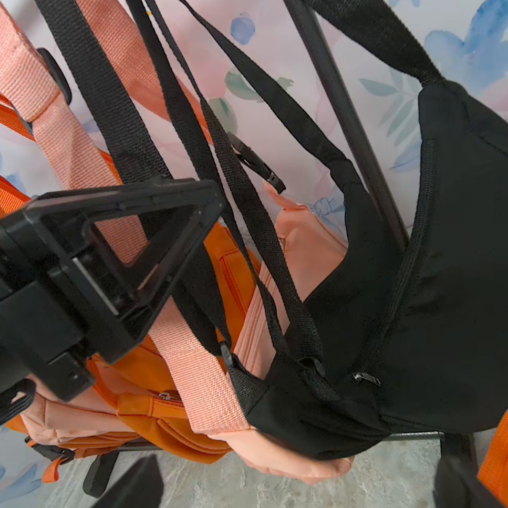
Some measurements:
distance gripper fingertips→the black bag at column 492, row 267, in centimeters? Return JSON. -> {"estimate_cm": 25.9}
